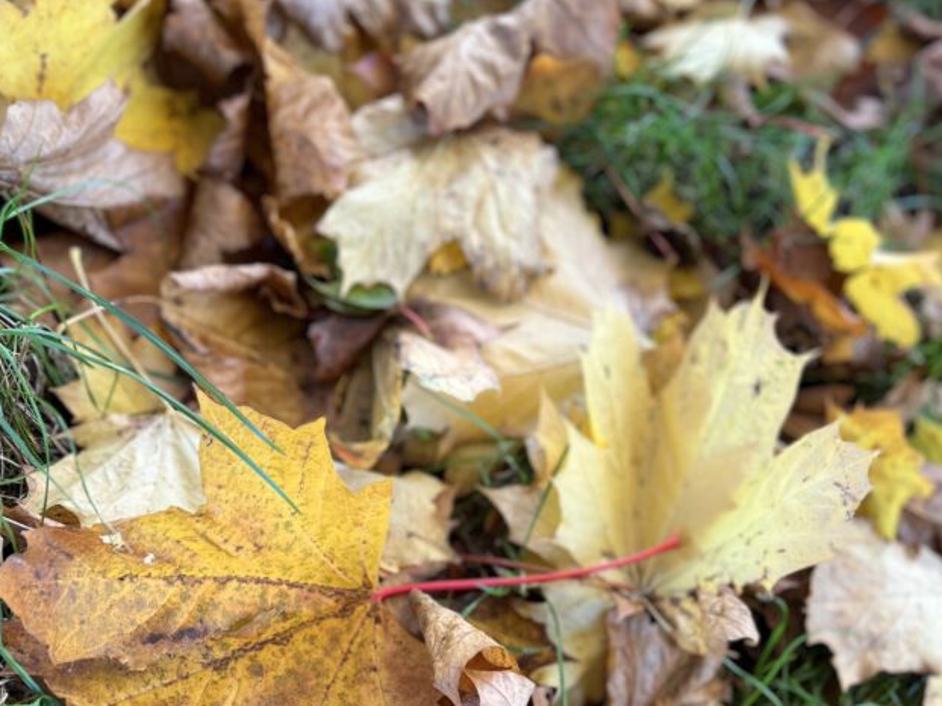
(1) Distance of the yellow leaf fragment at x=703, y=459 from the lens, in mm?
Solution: Somewhere near 628mm.
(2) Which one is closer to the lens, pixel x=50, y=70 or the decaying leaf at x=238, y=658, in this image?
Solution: Looks like the decaying leaf at x=238, y=658.
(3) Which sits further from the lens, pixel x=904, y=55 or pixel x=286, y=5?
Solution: That would be pixel x=904, y=55.
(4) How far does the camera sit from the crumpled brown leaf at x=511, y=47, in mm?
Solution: Close to 703mm.
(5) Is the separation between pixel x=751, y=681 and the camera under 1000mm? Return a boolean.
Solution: true
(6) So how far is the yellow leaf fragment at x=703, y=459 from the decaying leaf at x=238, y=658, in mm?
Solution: I'd say 208mm.
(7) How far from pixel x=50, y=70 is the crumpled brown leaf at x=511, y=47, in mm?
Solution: Looks like 202mm.
